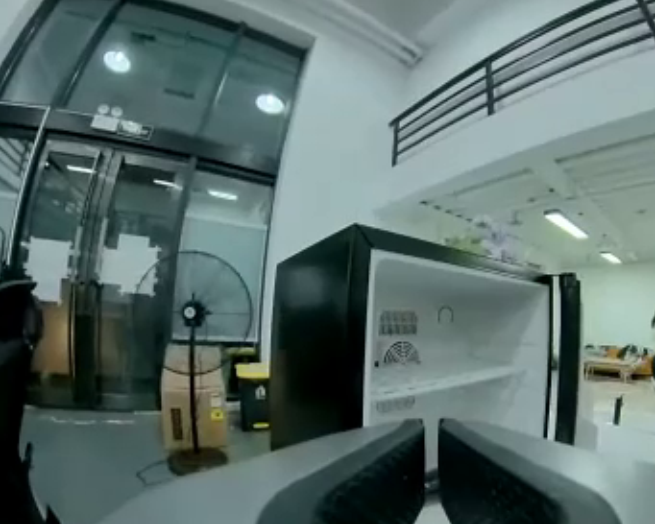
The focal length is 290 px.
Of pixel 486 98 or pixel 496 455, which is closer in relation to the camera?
pixel 496 455

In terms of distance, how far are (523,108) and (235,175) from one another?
289.2 centimetres

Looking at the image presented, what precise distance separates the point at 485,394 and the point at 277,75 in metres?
4.022

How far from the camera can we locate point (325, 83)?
331.8 cm

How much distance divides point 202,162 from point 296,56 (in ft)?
6.029

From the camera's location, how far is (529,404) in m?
0.408

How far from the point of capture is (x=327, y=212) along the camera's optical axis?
128.14 inches

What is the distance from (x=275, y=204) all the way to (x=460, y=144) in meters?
1.912

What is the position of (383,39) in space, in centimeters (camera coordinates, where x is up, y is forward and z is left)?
(304.0, 341.4, -55.0)

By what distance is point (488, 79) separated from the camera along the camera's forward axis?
223.2cm

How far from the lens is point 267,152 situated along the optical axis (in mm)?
3334

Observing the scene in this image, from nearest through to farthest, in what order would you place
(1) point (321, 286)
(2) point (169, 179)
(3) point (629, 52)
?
(1) point (321, 286), (3) point (629, 52), (2) point (169, 179)

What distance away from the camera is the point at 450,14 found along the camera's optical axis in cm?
280.4

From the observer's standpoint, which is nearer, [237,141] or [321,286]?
[321,286]

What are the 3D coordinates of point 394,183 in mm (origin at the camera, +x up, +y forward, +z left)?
(942, 3322, -756)

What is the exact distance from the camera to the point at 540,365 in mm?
403

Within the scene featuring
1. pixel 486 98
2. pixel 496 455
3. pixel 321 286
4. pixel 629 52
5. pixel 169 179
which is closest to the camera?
pixel 496 455

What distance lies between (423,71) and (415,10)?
823 mm

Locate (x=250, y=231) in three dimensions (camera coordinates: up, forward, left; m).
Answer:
(0.333, 3.293, 0.841)

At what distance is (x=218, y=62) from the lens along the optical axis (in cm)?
315.4

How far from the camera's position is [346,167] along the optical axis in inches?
132.96

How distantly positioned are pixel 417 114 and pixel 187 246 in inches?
117.96

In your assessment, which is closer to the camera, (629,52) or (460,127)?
(629,52)
